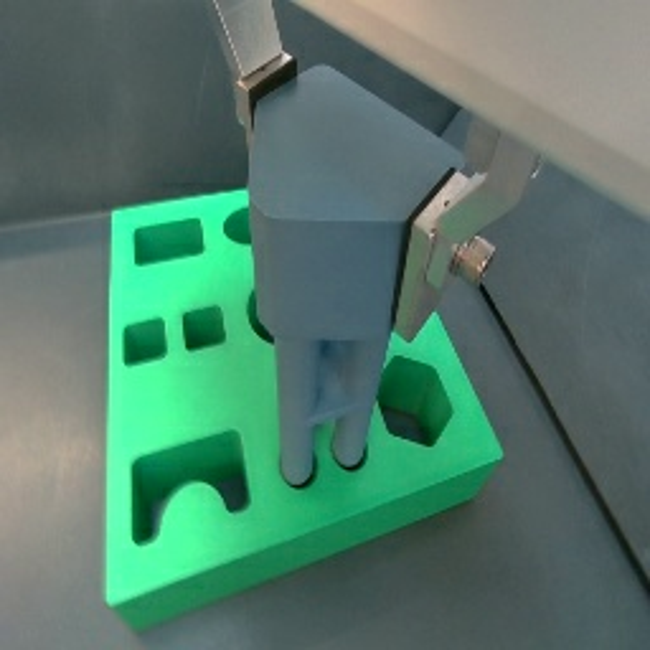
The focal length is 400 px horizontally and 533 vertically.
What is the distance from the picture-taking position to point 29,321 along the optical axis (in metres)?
0.323

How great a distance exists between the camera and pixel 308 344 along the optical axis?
0.155 m

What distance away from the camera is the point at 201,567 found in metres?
0.199

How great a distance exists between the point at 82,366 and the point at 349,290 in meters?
0.264

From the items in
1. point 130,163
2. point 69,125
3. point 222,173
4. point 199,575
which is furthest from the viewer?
point 222,173

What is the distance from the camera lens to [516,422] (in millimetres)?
319

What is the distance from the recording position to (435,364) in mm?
276

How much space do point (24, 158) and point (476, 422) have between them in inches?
16.18

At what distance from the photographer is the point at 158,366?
0.255 m

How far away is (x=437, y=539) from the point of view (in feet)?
0.876

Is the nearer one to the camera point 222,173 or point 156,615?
point 156,615

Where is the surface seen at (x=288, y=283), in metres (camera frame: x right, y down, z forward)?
(-0.010, -0.010, 0.128)

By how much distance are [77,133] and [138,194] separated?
65 millimetres

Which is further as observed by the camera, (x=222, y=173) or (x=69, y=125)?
(x=222, y=173)

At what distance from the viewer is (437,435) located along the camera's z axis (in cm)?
28.1

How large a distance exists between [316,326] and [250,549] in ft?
0.373

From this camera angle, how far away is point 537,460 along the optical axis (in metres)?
0.304

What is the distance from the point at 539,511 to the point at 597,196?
20.0 cm

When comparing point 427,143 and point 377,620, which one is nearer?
point 427,143

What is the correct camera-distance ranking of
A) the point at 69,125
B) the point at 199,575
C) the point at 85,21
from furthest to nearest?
1. the point at 69,125
2. the point at 85,21
3. the point at 199,575

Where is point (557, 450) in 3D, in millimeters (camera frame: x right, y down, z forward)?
(189, 75, 311)

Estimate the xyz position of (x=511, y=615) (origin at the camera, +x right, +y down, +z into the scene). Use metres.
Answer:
(0.122, 0.138, 0.248)

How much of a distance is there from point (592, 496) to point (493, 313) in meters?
0.140
